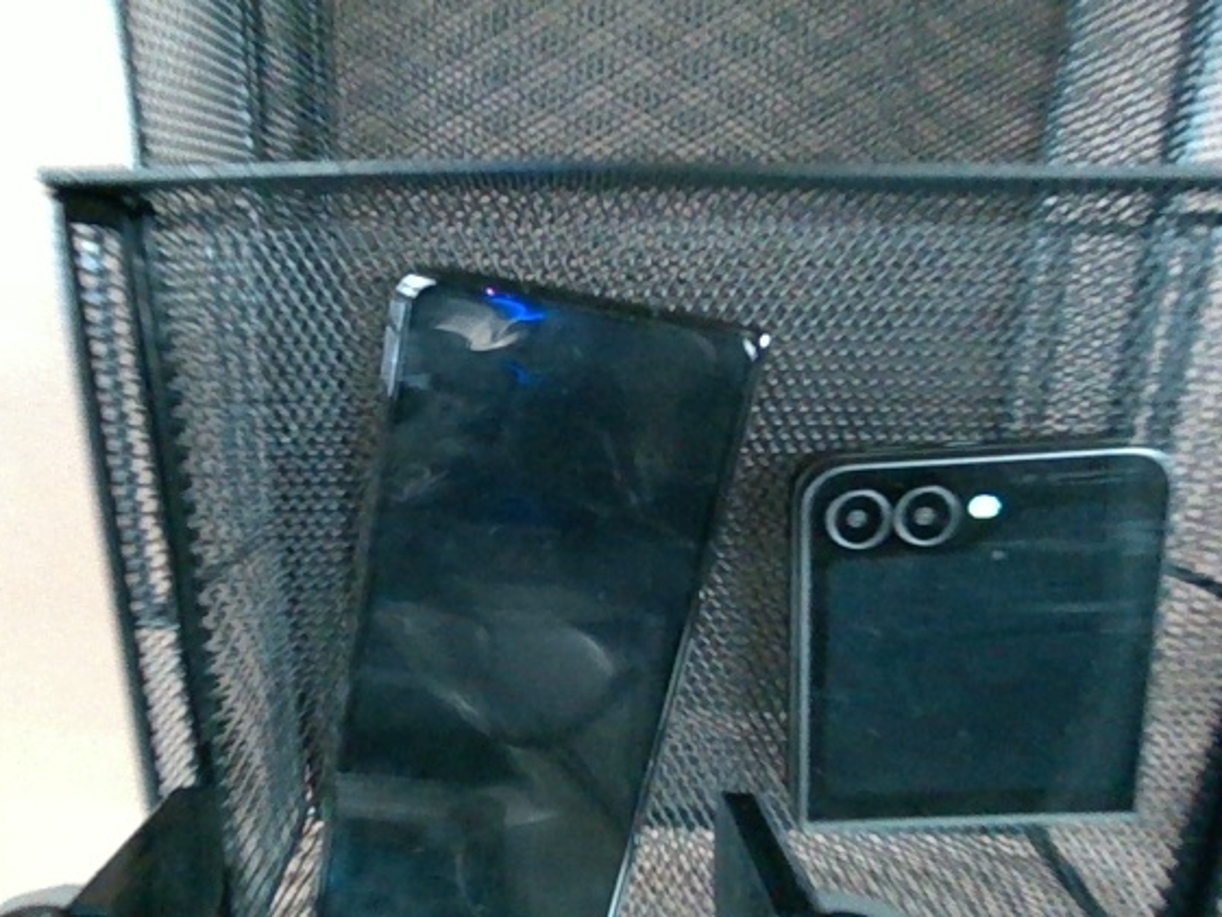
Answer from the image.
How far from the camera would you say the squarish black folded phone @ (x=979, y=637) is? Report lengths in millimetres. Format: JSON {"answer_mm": 171}
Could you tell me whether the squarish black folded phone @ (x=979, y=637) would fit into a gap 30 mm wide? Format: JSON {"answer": false}
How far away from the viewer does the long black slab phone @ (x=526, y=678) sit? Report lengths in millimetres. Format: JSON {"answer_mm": 182}
